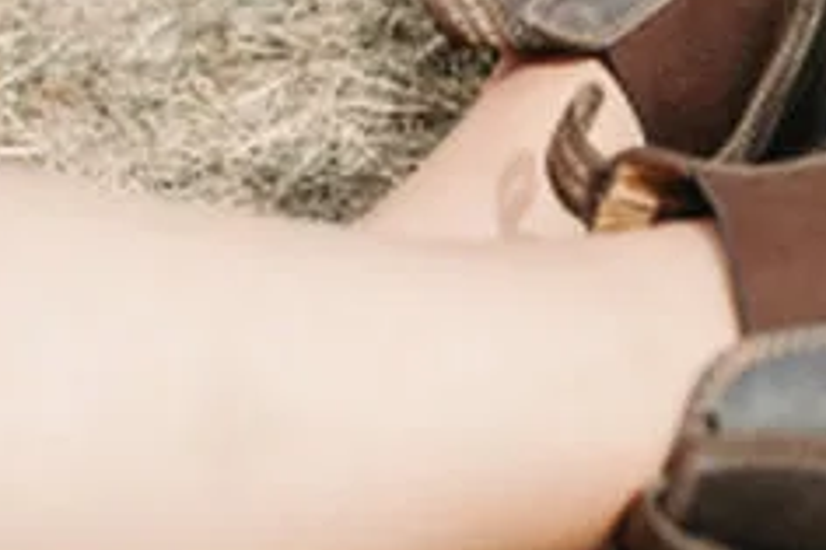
- Find the true width of the boot pull tab @ column 617, row 176. (Unit: centimeters) Roughly is fine.
- 3 centimeters
